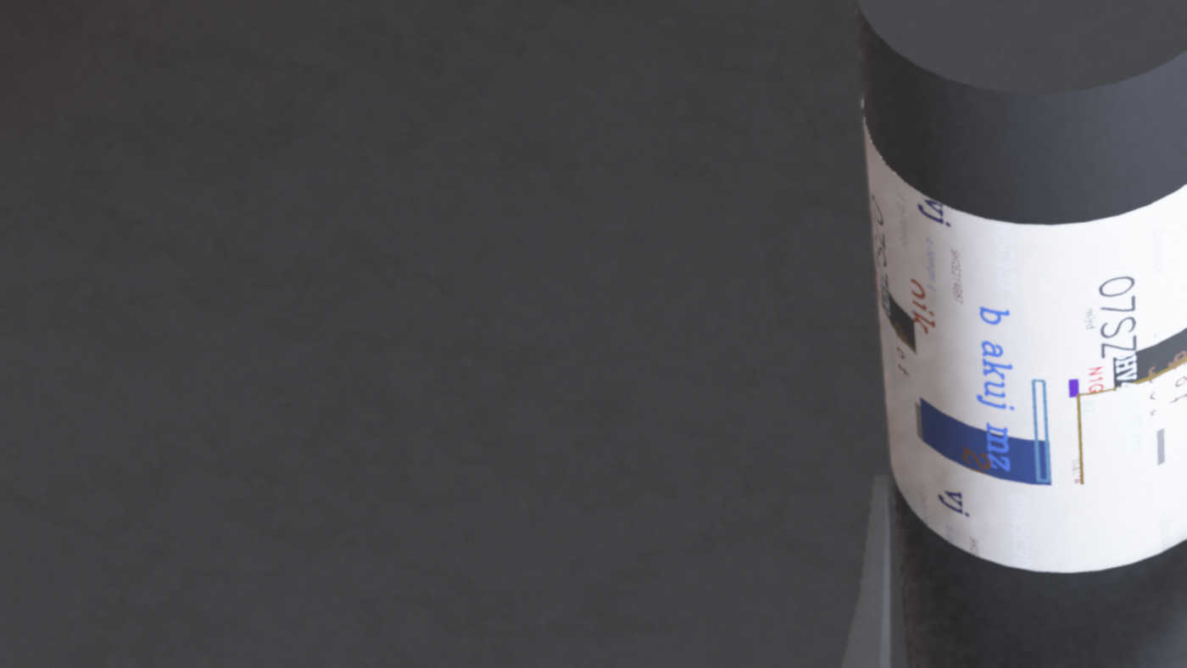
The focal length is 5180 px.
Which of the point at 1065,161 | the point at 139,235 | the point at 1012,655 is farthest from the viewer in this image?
the point at 139,235

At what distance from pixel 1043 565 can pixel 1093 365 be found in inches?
2.71

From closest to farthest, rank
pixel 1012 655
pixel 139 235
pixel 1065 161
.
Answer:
pixel 1065 161 → pixel 1012 655 → pixel 139 235

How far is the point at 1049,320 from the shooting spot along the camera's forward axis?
118.9cm

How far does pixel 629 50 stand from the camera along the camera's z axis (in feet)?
9.80

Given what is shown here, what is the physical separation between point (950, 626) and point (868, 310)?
1544mm

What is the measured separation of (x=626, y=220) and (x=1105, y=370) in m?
1.66

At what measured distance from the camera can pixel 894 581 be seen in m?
2.64

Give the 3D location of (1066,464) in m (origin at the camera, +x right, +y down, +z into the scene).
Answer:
(0.112, 0.031, 1.222)

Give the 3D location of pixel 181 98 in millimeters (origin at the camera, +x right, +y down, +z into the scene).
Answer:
(-230, -131, 2888)

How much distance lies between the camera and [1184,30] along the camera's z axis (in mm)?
1151

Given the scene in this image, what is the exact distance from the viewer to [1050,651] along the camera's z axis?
1.27 m

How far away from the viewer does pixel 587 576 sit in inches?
102.88

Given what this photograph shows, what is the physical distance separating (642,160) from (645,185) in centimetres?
2.3

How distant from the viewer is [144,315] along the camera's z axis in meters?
2.73

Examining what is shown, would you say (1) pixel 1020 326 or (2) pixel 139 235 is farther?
(2) pixel 139 235

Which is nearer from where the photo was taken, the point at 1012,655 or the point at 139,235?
the point at 1012,655

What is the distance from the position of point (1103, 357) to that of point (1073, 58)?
84mm

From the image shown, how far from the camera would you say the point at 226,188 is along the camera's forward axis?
282.8 centimetres

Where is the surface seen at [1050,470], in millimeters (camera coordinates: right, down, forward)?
(108, 32, 1224)

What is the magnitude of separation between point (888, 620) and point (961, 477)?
3.9cm

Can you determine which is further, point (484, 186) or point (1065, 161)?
point (484, 186)

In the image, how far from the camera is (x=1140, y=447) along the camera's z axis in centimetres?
122.2
